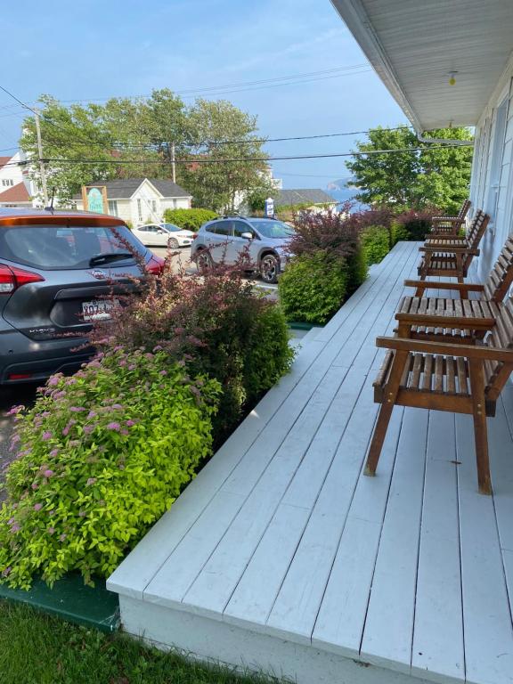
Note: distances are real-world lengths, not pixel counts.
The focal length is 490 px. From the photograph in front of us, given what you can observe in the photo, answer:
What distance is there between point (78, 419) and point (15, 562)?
575mm

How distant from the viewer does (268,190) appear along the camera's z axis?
45.1m

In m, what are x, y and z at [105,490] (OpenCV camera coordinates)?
(-0.55, 0.54, 1.78)

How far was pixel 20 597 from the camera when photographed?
1767 mm

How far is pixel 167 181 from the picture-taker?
4206 centimetres

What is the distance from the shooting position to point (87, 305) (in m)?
3.52

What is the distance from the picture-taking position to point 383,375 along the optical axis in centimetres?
227

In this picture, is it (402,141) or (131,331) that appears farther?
(402,141)

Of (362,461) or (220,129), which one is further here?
(220,129)

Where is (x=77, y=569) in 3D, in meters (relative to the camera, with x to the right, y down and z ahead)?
(-0.69, 0.88, 1.88)

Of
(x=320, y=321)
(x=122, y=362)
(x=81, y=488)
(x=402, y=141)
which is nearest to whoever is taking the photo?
(x=81, y=488)

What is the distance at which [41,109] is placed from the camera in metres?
40.7

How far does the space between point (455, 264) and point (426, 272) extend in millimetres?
532

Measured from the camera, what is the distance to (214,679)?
1544 mm

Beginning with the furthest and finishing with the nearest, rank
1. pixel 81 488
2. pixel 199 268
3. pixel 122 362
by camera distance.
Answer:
pixel 199 268 > pixel 122 362 > pixel 81 488

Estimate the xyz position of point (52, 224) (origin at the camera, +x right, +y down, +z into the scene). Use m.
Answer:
(-1.51, -0.86, 3.60)

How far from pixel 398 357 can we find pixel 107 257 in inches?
101

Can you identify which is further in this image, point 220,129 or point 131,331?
point 220,129

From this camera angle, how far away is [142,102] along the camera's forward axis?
50.2m

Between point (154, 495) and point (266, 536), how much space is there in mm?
469

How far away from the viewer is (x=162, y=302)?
8.81 feet

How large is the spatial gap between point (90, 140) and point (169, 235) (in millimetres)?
23139

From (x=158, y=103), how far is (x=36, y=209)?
170 feet
